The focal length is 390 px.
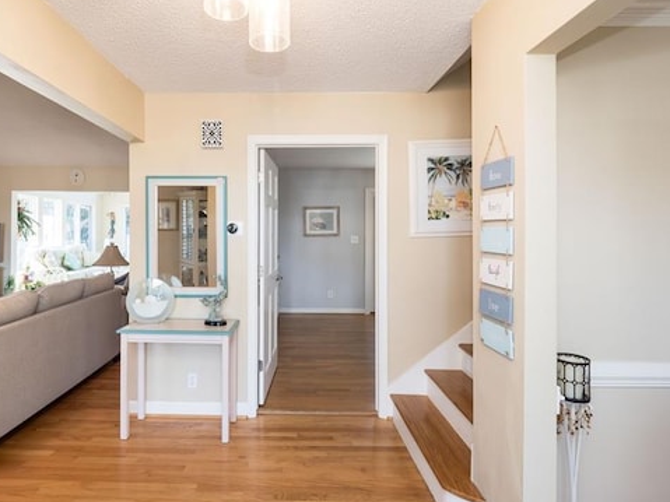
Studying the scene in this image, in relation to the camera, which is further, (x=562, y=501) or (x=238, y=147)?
(x=238, y=147)

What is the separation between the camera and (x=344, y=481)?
2.12 meters

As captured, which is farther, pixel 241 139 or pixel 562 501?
pixel 241 139

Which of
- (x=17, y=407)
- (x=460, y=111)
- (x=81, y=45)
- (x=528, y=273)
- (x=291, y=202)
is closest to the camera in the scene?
(x=528, y=273)

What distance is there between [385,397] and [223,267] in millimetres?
1515

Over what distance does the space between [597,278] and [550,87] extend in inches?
35.4

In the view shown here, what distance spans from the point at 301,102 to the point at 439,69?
3.09ft

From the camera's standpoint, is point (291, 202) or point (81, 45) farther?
point (291, 202)

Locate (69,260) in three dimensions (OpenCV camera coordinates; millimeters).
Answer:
(-4896, 179, 6643)

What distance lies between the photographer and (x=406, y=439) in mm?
2520

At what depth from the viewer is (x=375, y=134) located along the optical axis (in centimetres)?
285

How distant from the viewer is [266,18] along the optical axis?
1083mm

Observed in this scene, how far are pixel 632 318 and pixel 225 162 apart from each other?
248 cm

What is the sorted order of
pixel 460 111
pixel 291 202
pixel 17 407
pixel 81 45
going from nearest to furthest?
pixel 81 45 < pixel 17 407 < pixel 460 111 < pixel 291 202

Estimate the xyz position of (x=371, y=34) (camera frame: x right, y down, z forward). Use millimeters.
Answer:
(172, -1100, 1996)

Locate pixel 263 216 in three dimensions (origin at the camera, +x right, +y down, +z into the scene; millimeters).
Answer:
(-554, -266, 2902)

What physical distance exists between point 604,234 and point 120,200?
806 cm

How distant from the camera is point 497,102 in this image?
169 cm

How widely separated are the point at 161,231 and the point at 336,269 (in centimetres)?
392

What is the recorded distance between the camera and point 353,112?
282 cm

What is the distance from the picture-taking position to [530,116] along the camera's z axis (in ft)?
4.87

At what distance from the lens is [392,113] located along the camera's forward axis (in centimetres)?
285

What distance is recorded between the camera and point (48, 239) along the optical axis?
21.0ft
